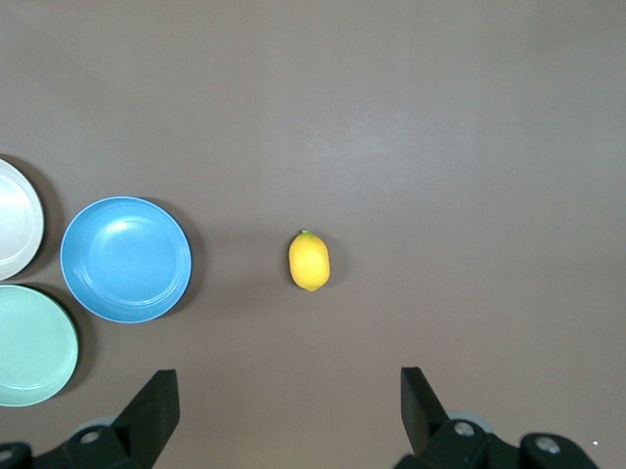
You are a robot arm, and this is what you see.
Only counting the approach direction, the lemon is forward of the fingertip plane by 37.7cm.
